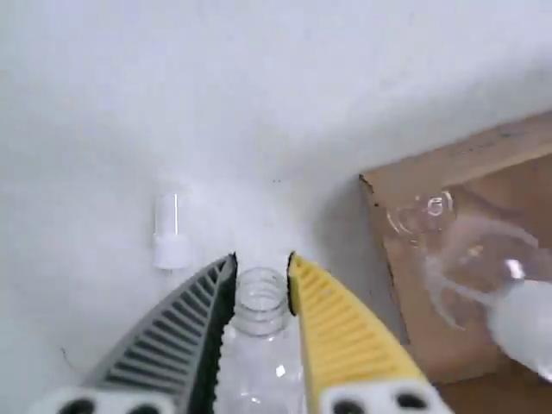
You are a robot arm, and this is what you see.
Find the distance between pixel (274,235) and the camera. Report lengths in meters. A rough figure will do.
0.20 m

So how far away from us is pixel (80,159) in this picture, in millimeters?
188 mm

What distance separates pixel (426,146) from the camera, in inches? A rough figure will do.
7 in

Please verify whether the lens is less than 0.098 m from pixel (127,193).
no

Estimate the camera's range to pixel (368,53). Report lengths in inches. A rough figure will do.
7 in

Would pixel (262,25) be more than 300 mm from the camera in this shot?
no

